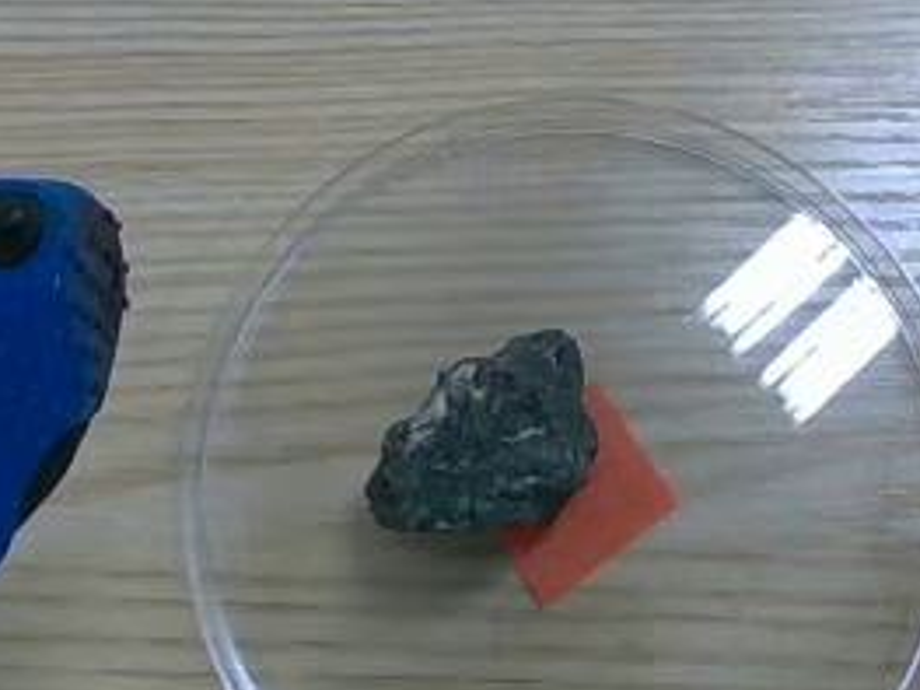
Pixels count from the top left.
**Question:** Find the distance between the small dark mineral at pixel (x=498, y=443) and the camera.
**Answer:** Approx. 15.3 cm.

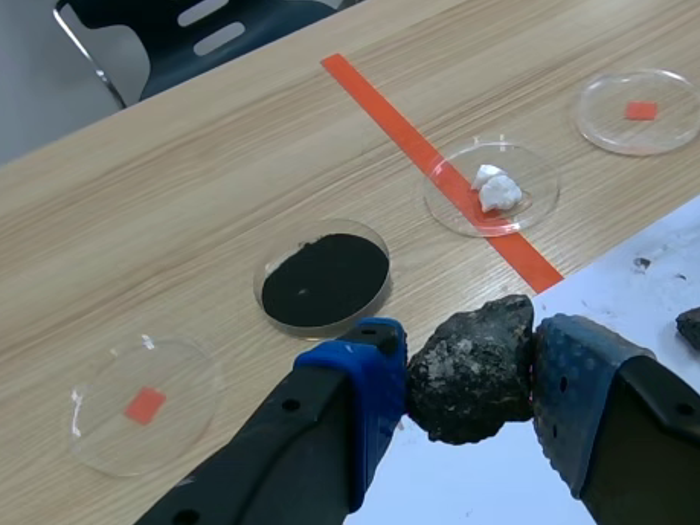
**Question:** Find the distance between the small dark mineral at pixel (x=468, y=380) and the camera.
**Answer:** Approx. 13.1 cm.

